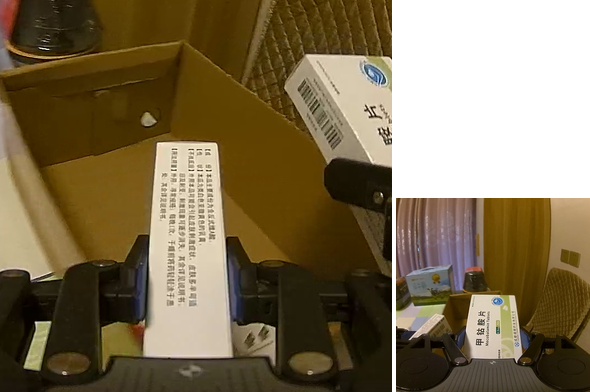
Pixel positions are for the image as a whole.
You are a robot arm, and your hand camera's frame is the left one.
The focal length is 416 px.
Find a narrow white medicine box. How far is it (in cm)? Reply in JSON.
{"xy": [188, 236], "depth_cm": 13.4}
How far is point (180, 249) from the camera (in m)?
0.130
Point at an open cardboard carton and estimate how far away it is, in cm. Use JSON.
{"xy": [254, 137], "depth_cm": 39.9}
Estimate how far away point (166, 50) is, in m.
0.442
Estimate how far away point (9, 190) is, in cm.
41.1
